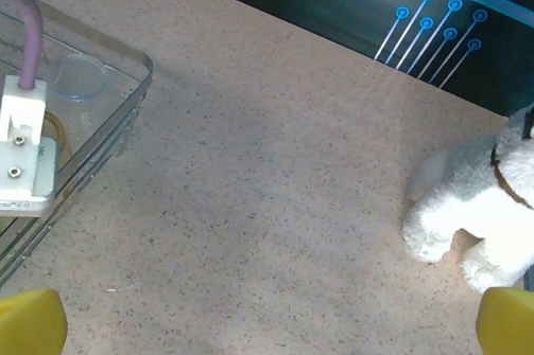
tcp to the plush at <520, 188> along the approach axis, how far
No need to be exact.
around 24cm
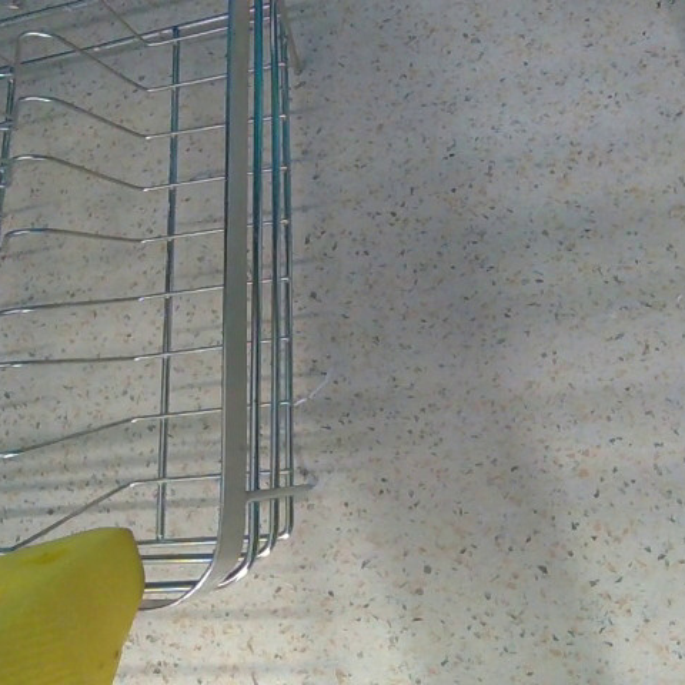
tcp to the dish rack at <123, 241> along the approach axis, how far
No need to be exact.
around 25cm
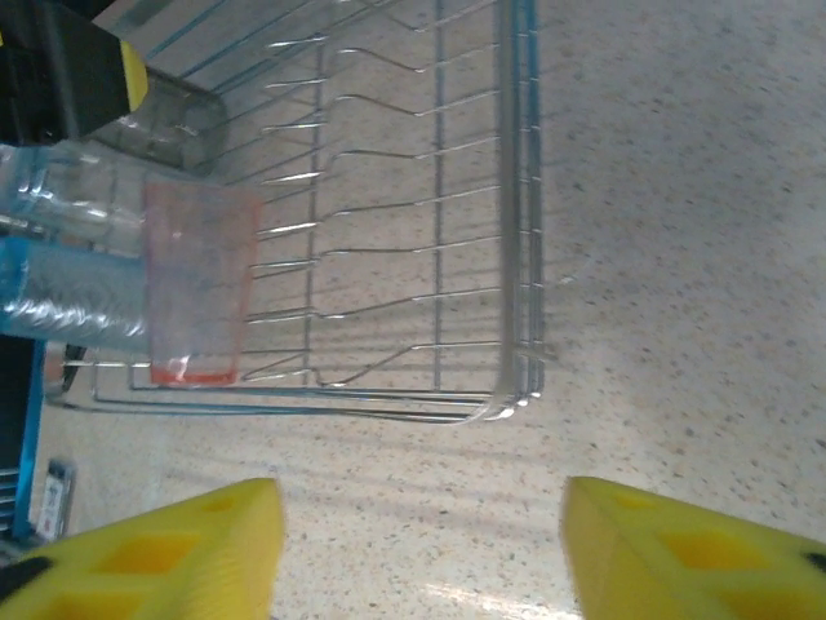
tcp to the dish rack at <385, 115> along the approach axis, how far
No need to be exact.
around 34cm
